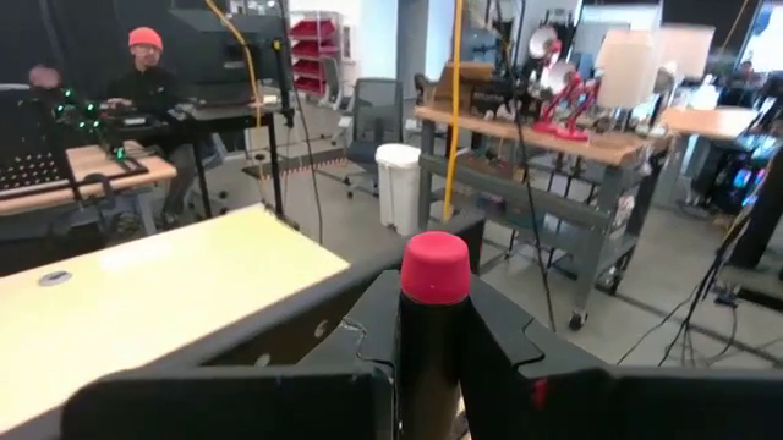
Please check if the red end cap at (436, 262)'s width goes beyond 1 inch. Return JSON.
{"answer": false}
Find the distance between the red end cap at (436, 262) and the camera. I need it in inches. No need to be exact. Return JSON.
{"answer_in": 3}
